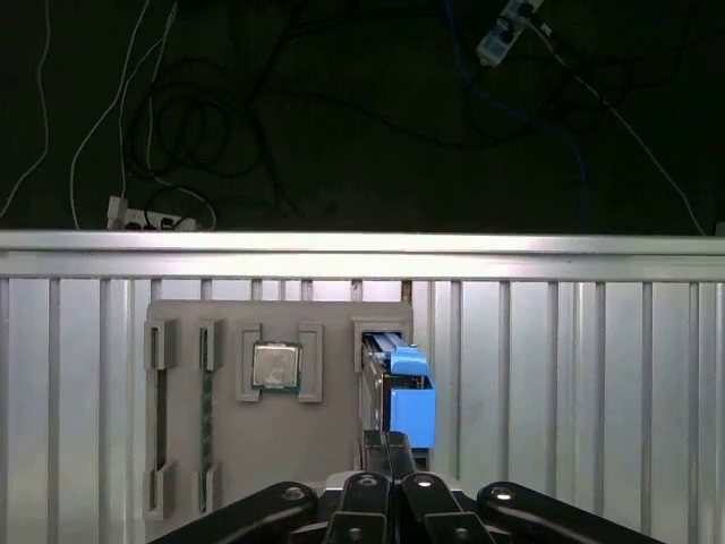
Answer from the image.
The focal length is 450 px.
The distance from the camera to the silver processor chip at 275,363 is 13 inches.
